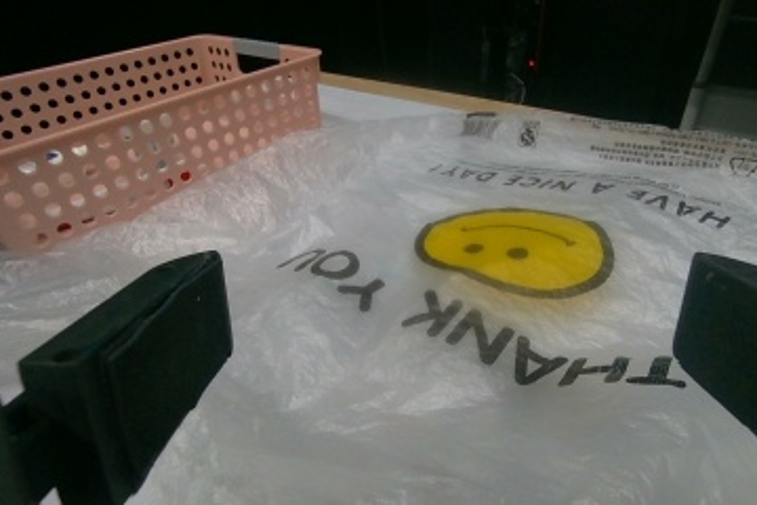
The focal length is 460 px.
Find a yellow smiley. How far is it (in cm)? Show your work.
Position in the image: (537, 253)
Opposite edges: (418, 233), (611, 266)
Size in pixels = √((611 - 418)² + (266 - 233)²) = 196 px
Real size ≈ 11.8 cm
Distance = focal length × real size / size in pixels = 460 × 11.8 / 196 = 27.7 cm
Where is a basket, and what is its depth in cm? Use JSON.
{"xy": [104, 131], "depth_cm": 29.9}
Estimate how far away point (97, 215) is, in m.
0.316
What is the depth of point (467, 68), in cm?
165.7
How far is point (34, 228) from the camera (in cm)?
28.9
